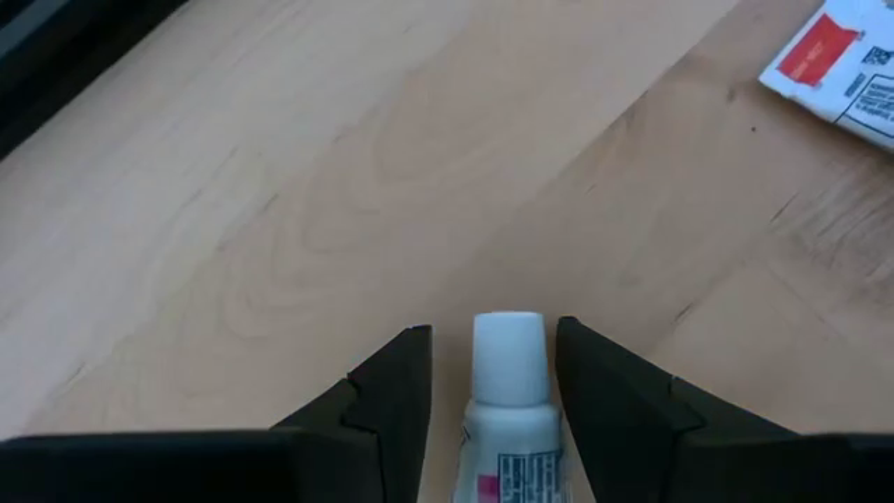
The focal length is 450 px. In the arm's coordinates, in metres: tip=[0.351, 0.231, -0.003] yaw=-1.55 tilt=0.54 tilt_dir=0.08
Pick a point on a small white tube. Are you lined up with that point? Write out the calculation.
Small white tube: at (510, 453)
Spot straight below the gripper: (492, 335)
Offset right in the image ~ 0.002 m
Offset up in the image ~ -0.023 m
Image right, in the arm's axes = (cos(yaw), sin(yaw)) = (cos(-1.55), sin(-1.55)) = (0.021, -1.000)
Image up, in the arm's axes = (-sin(yaw), cos(yaw)) = (1.000, 0.021)
Move = offset right * image right + offset up * image up = 0.002 * (0.021, -1.000) + (-0.023) * (1.000, 0.021) = (-0.023, -0.002) m
Goal = tip + move = (0.351, 0.231) + (-0.023, -0.002) = (0.328, 0.229) m
Distance to move = sqrt((-0.023)**2 + (-0.002)**2) = 0.023 m
Lined up (within 0.02 m)? 0.023 >= 0.02, so no
